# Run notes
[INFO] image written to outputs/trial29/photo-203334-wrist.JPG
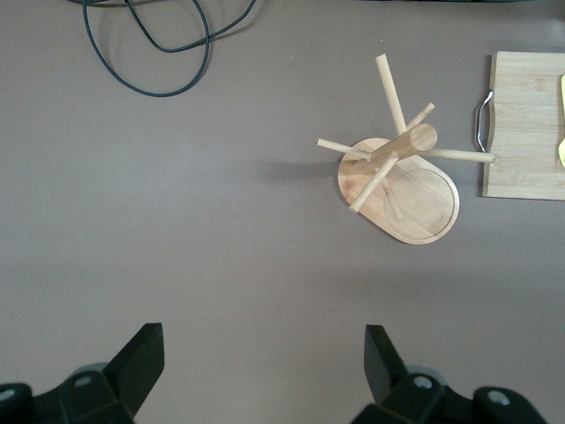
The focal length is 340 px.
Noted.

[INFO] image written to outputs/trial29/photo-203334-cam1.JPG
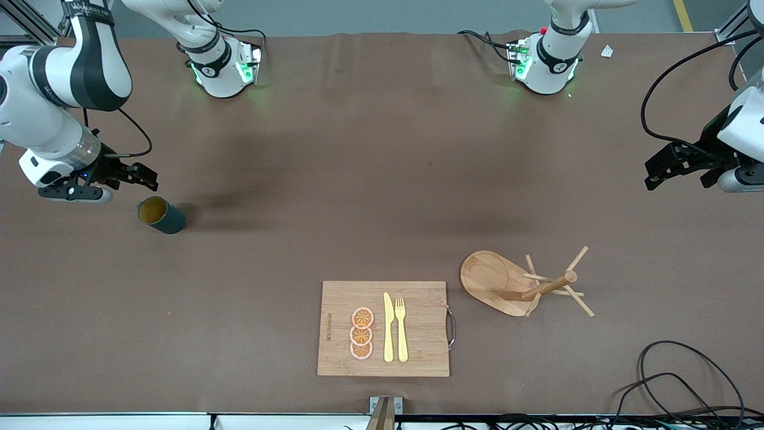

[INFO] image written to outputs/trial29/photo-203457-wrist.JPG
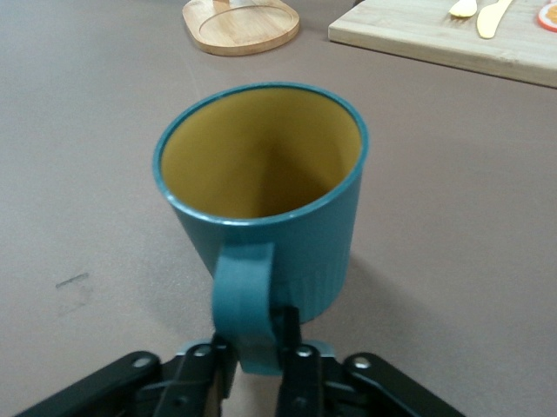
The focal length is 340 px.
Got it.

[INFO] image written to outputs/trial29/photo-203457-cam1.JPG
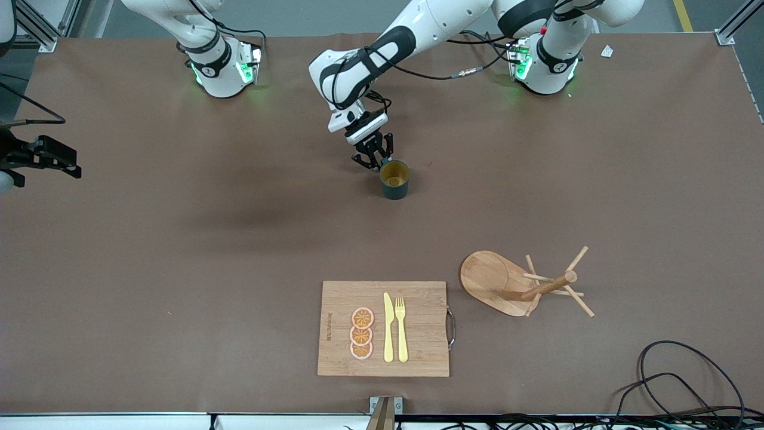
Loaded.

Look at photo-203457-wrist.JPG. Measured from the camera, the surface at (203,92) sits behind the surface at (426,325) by 6.9 inches.
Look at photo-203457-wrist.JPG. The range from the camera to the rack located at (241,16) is 17.6 inches.
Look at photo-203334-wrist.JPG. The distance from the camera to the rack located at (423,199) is 22.9 inches.
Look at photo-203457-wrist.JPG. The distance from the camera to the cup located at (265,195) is 7.5 inches.
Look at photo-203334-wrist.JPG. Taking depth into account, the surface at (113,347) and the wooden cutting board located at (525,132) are 31.8 inches apart.
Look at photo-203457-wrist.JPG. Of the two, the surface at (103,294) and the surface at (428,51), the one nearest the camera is the surface at (103,294).
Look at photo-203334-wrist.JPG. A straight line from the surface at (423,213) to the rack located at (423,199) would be 0.9 inches long.
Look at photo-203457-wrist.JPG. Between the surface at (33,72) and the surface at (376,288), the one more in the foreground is the surface at (376,288).
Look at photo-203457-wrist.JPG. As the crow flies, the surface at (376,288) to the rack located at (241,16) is 16.3 inches.
